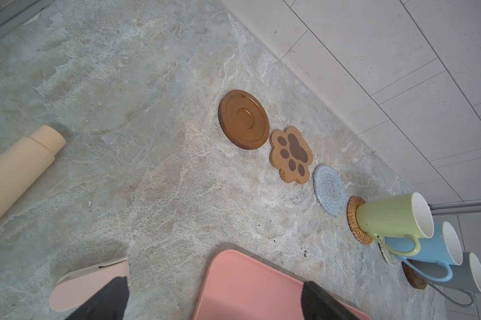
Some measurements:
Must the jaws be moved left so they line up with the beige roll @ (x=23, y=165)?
yes
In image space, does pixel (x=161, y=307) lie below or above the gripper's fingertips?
below
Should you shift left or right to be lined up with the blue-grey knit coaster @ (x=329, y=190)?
right
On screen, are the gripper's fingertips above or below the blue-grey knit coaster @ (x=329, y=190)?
below
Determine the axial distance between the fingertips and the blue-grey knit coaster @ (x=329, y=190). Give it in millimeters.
300
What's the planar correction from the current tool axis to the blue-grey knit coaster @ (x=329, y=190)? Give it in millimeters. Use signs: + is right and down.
[253, 132]
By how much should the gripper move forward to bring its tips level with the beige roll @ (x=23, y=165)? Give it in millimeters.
100
